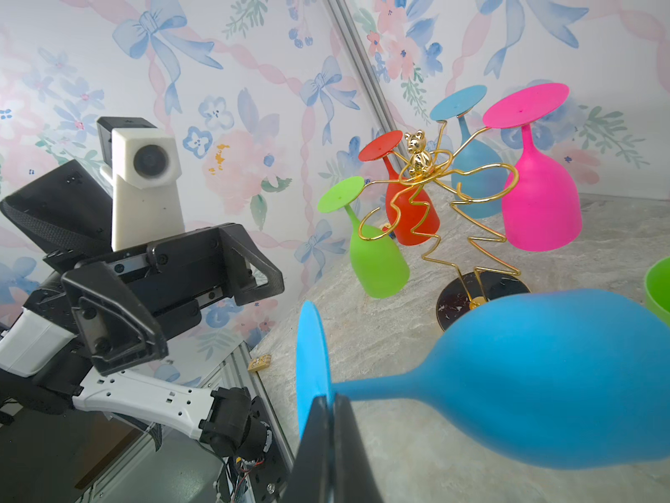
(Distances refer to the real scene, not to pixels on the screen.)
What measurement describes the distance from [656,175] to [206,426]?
2.727 ft

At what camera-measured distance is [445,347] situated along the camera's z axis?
0.442 ft

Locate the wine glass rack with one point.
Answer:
(483, 292)

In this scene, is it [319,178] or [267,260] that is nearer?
[267,260]

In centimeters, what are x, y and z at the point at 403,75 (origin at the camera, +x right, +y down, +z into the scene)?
(17.4, -42.2, 72.3)

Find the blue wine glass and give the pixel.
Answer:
(560, 378)

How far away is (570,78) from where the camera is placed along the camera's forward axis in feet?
1.57

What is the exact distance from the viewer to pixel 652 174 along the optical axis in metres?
0.48

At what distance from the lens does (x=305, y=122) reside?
0.75 metres

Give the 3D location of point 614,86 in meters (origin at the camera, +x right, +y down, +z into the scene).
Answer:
(0.434, -0.239, 0.445)

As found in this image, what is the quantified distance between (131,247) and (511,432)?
0.24m

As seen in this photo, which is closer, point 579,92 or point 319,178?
point 579,92

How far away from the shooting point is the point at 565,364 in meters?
0.12

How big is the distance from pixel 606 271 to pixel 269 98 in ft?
2.42

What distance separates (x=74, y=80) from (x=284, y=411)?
0.71 m

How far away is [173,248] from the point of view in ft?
0.68

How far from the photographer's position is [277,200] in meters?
0.76

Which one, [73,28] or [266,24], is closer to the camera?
[73,28]

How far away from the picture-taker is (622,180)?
0.52 m
